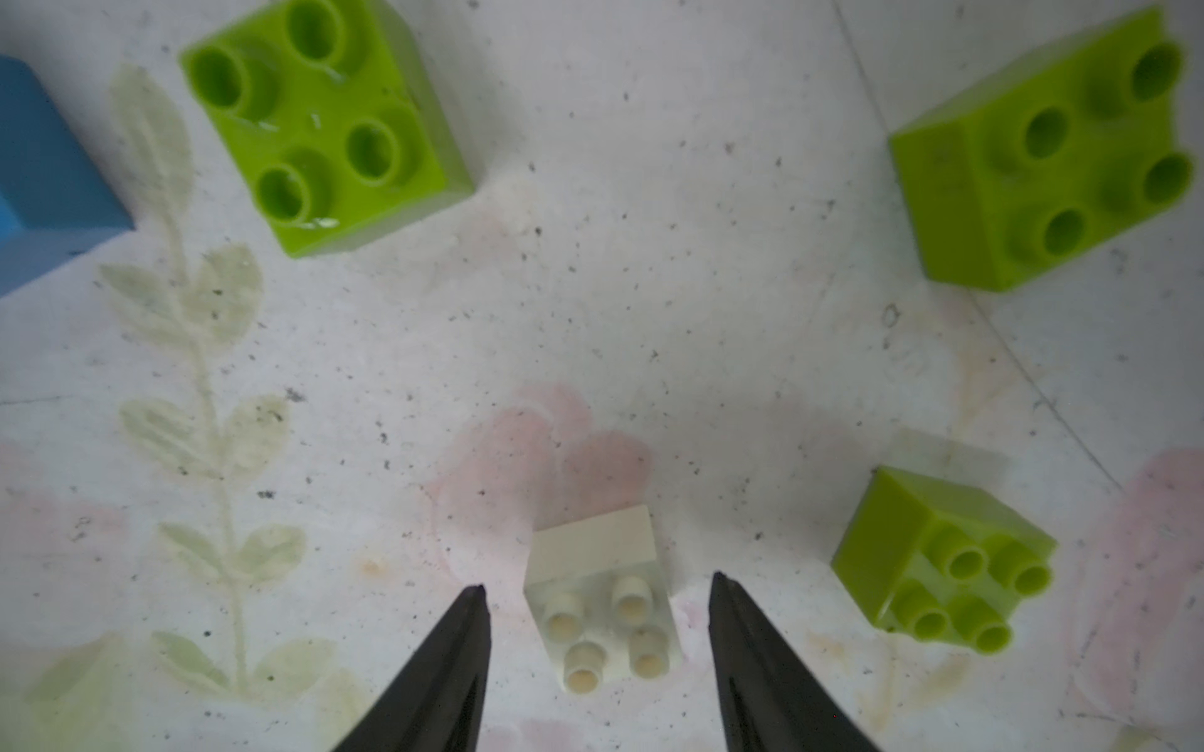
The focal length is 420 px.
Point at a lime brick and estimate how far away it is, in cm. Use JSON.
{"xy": [938, 562], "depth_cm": 9.4}
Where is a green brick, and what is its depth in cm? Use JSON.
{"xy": [1047, 160], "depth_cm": 6.9}
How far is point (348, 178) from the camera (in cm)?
7.0
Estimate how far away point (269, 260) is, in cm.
9.3
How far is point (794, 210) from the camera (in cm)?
9.2
